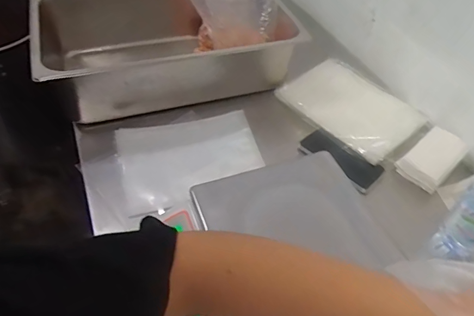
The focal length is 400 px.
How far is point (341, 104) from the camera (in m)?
0.88
